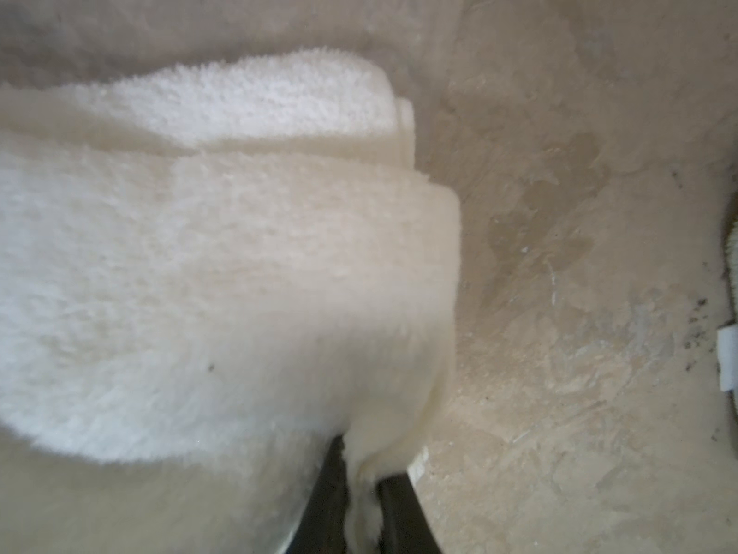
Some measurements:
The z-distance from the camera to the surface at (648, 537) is 18.4 cm.
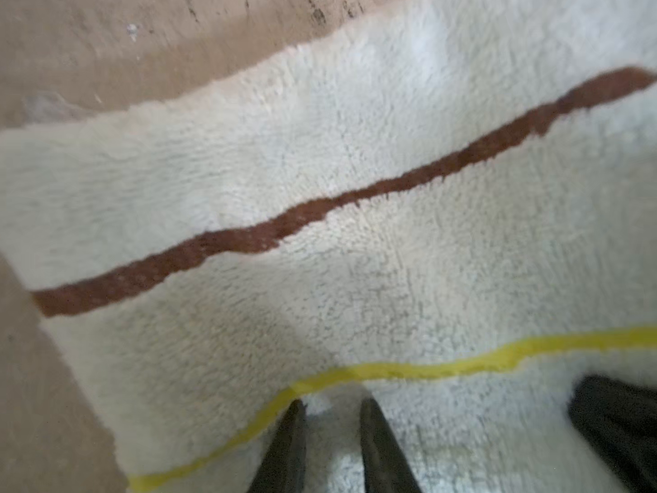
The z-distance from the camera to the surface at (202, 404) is 8.9 cm.
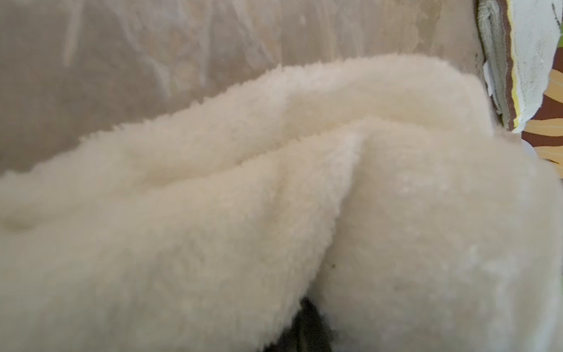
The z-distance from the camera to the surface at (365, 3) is 12.8 cm.
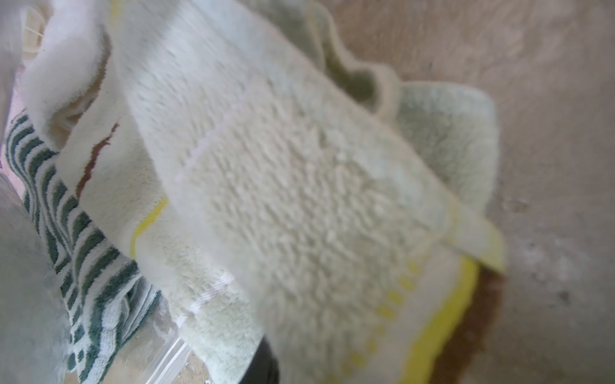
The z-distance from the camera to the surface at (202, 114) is 6.5 cm.
